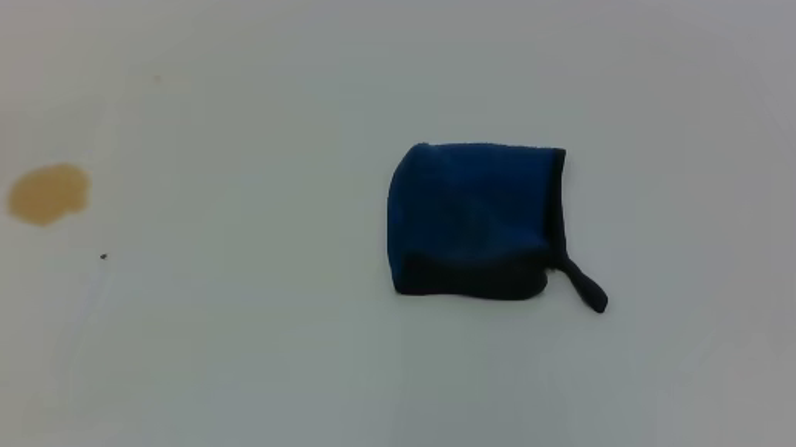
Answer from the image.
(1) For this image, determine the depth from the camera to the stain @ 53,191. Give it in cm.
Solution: 62.7 cm
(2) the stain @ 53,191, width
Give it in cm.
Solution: 5.5 cm
